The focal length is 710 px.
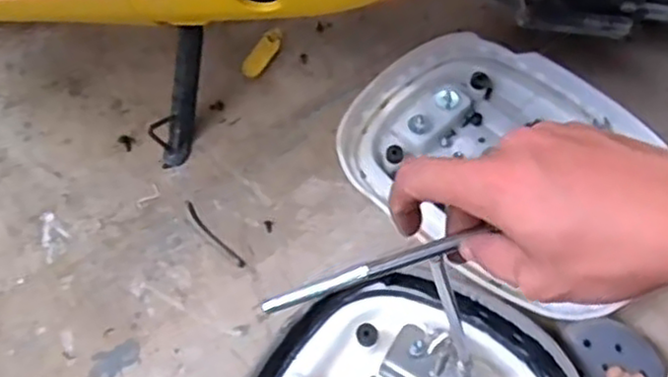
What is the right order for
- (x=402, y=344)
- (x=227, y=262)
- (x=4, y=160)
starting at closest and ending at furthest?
(x=402, y=344) < (x=227, y=262) < (x=4, y=160)

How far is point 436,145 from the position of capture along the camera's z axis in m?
0.800

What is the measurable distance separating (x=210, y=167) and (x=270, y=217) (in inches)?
3.96

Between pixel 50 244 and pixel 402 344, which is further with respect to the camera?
pixel 50 244

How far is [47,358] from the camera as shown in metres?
0.730

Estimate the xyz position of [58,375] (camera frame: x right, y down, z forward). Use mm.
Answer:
(-280, 190, 720)

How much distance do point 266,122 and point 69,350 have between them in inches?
13.21

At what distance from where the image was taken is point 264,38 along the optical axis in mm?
892

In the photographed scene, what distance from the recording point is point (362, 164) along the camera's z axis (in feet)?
2.568

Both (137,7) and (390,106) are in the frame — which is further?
(390,106)

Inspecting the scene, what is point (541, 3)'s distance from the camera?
66.7cm

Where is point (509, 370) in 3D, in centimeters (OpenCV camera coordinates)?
(15.6, 16.1, 62.8)

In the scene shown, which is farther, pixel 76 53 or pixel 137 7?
pixel 76 53

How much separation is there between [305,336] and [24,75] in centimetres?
53.8

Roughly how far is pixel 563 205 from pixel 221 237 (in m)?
0.544

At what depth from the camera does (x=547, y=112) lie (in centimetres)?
80.8

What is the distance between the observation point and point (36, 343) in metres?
0.739

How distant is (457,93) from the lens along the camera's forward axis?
823mm

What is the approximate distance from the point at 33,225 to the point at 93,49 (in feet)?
0.844

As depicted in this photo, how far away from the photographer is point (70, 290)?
0.765m

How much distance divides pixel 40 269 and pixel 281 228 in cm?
26.7

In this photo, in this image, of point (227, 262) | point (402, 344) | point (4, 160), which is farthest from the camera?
point (4, 160)

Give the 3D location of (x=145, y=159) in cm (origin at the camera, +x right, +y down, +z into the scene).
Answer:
(-22.3, -3.4, 83.8)
